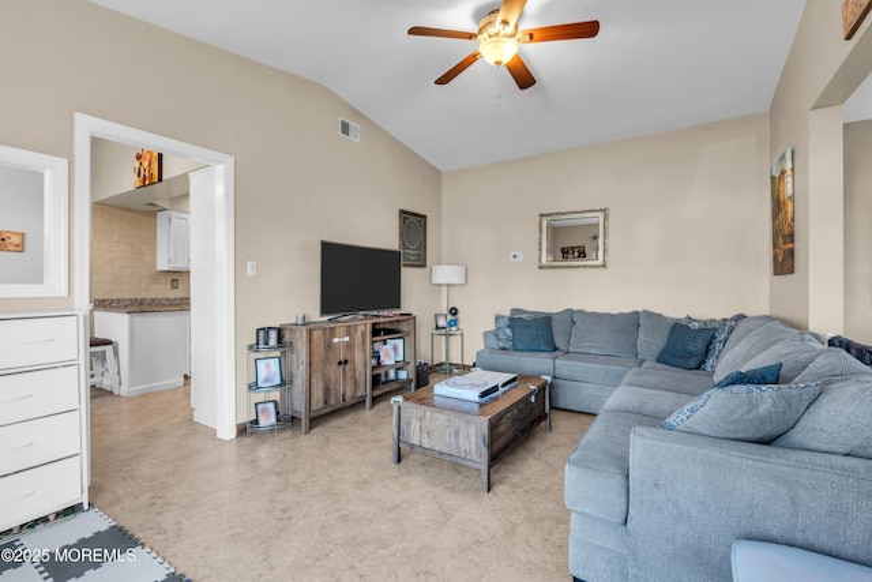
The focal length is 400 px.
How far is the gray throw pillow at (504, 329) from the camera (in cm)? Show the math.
Edges: (500, 314), (506, 350)
Actual size ≈ 38.8 cm
Size in the image = sqrt((506 - 500)^2 + (350 - 314)^2) = 36 px
Depth = focal length * actual size / size in the image = 400 * 38.8 / 36 = 431.1 cm
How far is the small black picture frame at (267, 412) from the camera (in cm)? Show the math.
Edges: (266, 400), (266, 428)
Actual size ≈ 21.5 cm
Size in the image = 428 - 400 = 28 px
Depth = focal length * actual size / size in the image = 400 * 21.5 / 28 = 307.1 cm
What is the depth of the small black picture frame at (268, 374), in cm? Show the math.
Edges: (268, 356), (268, 388)
Actual size ≈ 24.7 cm
Size in the image = 388 - 356 = 32 px
Depth = focal length * actual size / size in the image = 400 * 24.7 / 32 = 308.8 cm
